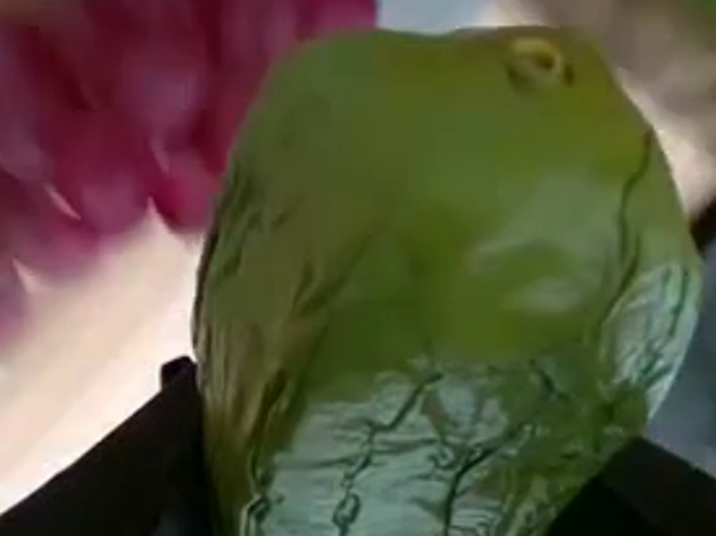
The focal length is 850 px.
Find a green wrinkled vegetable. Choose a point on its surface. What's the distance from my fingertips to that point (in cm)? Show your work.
Where the fingertips would meet: pixel (367, 393), depth: about 10.9 cm
Green wrinkled vegetable: pixel (449, 282), depth: about 6.4 cm
Ahead = object depth - fingertip depth = 6.4 - 10.9 = -4.5 cm
Right of the fingertips: about 0.2 cm
Down from the fingertips: about -1.6 cm
Distance = sqrt(ahead^2 + right^2 + down^2) = sqrt((-4.5)^2 + 0.2^2 + (-1.6)^2) = 4.8 cm
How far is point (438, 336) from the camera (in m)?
0.064
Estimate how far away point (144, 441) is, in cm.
8.1
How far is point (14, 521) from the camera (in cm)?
6.5
